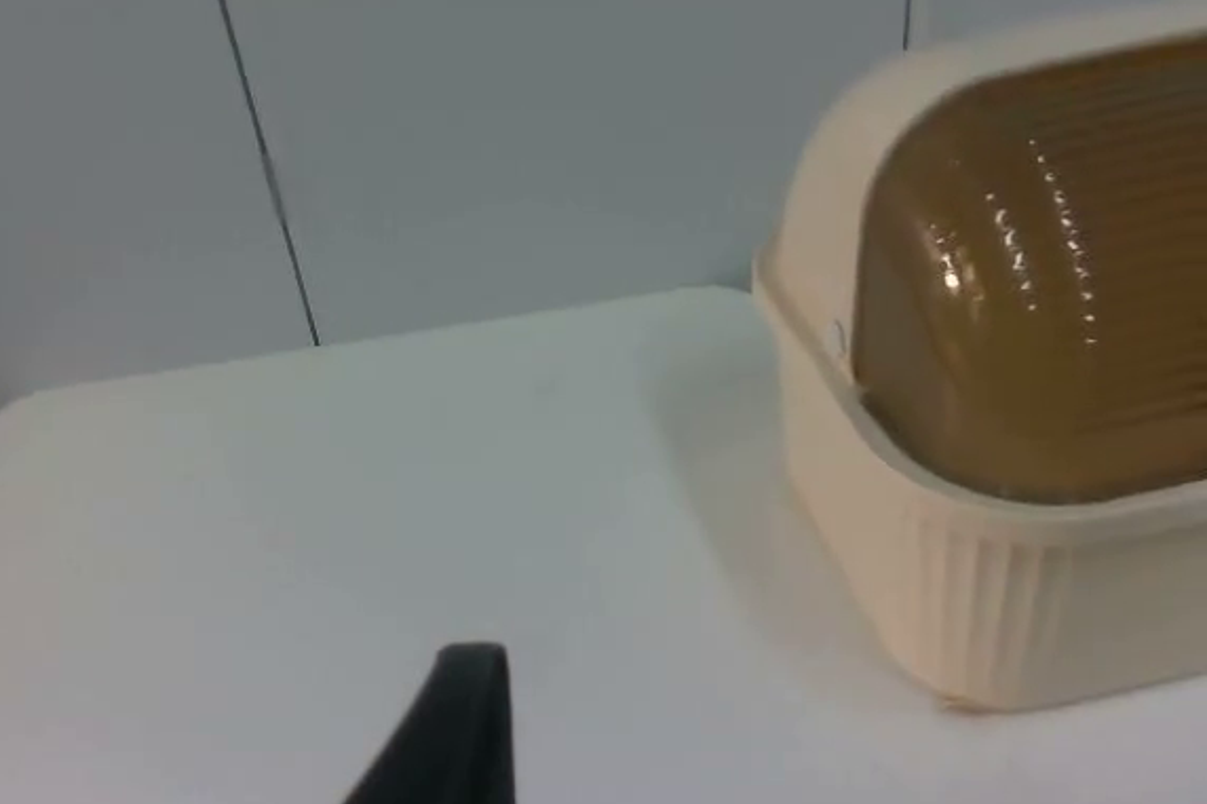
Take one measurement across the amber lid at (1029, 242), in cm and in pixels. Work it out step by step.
Real size ~ 16.2 cm
Edge pixels: (1029, 72), (1029, 499)
Size in pixels = 499 - 72 = 427 px
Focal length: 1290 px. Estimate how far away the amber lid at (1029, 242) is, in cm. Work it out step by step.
Distance from the camera = focal length * real size / size in pixels = 1290 * 16.2 / 427 = 48.9 cm
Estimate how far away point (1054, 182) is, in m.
0.49
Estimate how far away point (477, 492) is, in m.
0.72
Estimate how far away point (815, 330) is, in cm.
58.3
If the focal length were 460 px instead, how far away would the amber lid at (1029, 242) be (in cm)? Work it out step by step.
Distance from the camera = focal length * real size / size in pixels = 460 * 16.2 / 427 = 17.5 cm
